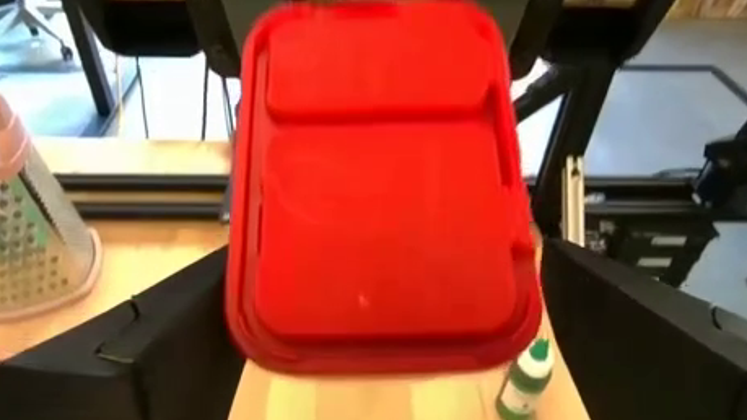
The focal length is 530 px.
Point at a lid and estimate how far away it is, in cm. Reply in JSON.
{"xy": [384, 284], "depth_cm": 7.7}
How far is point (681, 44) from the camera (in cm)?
305.7
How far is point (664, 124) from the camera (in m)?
2.42
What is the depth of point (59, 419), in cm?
4.5
